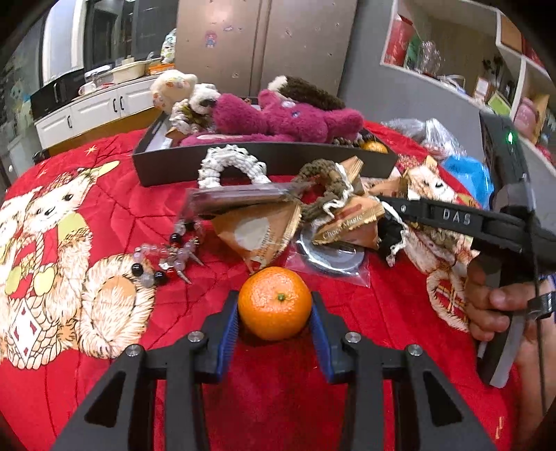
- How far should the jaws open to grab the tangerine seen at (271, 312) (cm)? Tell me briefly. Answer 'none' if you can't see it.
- 3.6 centimetres, roughly.
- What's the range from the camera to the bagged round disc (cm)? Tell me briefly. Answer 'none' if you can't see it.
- Close to 15.4 centimetres.
